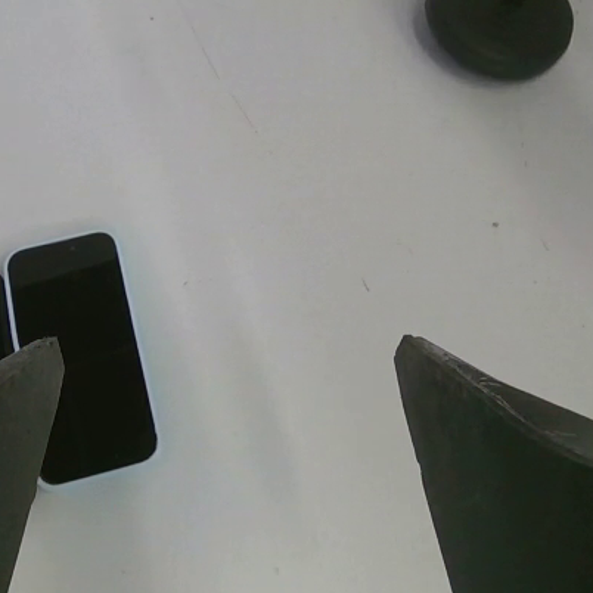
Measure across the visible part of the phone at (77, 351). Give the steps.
True size ≈ 14.5 cm
Endpoints: (55, 242), (102, 472)
Apparent size = √((102 - 55)² + (472 - 242)²) = 235 px
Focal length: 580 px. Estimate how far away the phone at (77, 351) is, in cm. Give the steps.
Distance = focal length · true size / apparent size = 580 · 14.5 / 235 = 35.8 cm
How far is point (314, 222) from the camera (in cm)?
39.3
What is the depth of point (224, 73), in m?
0.432
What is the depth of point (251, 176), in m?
0.403
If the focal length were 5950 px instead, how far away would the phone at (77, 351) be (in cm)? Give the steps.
Distance = focal length · true size / apparent size = 5950 · 14.5 / 235 = 367.1 cm
